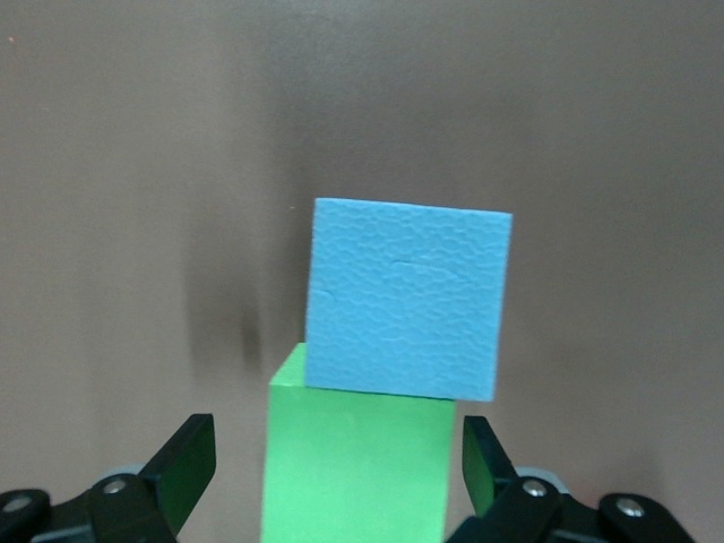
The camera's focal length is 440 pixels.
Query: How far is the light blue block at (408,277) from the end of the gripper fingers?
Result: Distance from the claw tips to the light blue block at (408,277) is estimated at 0.073m.
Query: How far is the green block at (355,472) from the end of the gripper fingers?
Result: Distance from the claw tips to the green block at (355,472) is estimated at 0.024m.
